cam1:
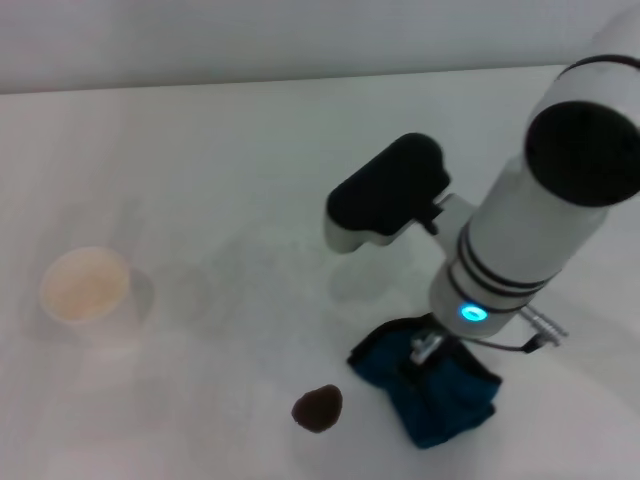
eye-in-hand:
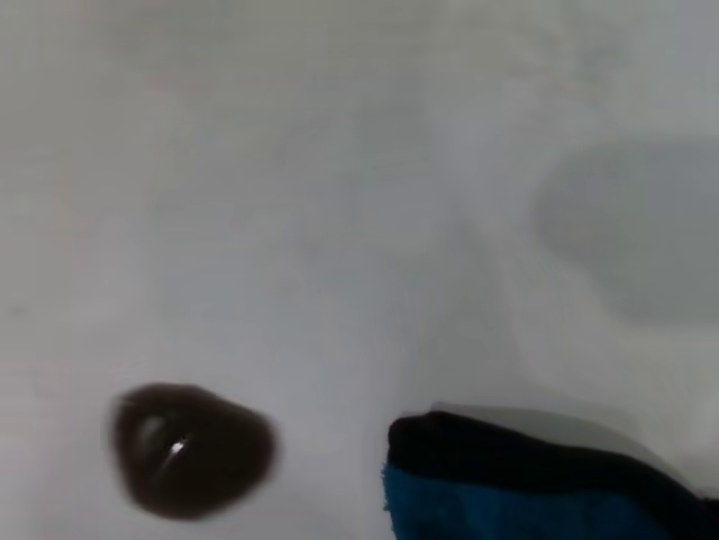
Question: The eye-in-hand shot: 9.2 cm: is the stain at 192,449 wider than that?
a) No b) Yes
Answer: a) No

